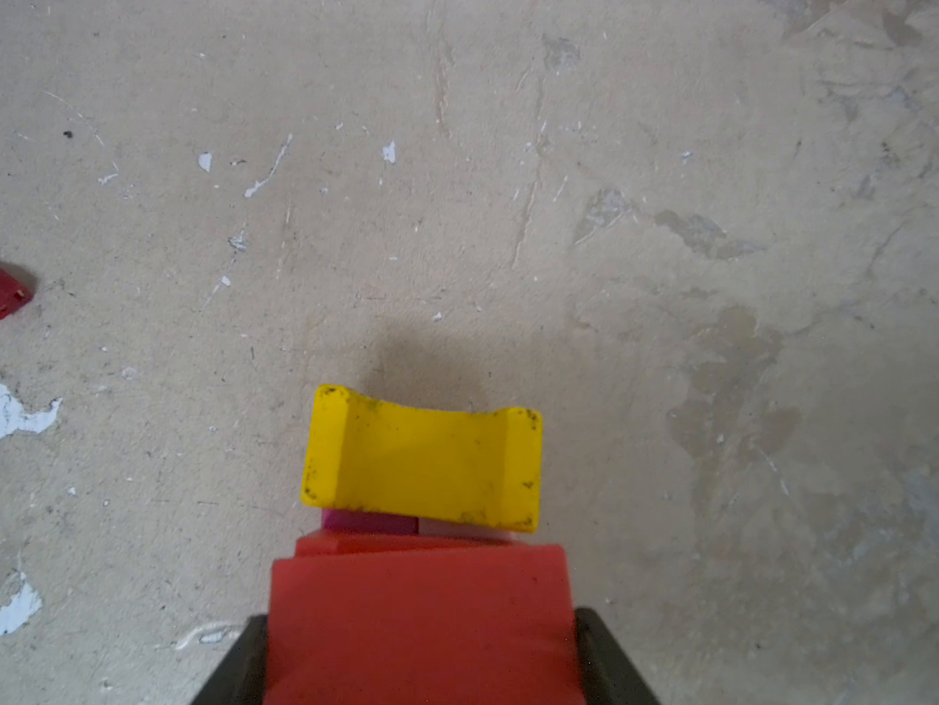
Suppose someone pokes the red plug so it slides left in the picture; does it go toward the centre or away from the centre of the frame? away from the centre
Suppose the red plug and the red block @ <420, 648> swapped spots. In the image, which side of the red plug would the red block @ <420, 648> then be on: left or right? left
